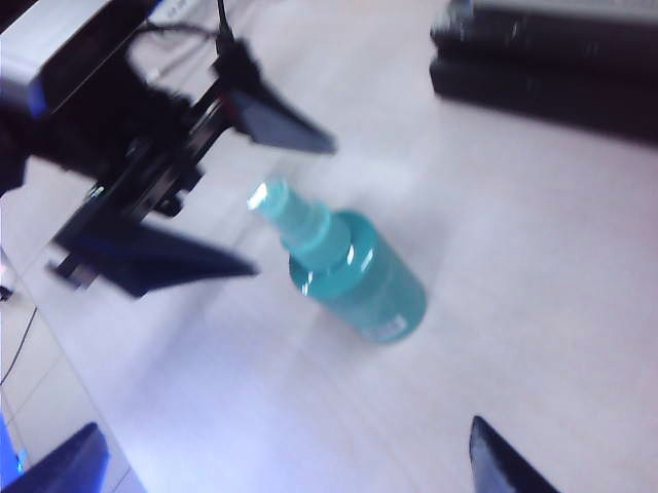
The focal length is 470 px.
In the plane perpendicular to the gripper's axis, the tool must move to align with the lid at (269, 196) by 0.7 inches to the left and 0.1 inches up.
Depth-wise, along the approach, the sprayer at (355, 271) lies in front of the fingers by 4.2 inches.
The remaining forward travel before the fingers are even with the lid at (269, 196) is 4.1 inches.
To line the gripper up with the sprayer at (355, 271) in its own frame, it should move 0.6 inches to the right and 1.4 inches down.
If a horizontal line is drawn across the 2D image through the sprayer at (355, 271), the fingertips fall below it.
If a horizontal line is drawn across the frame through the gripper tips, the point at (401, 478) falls below it.
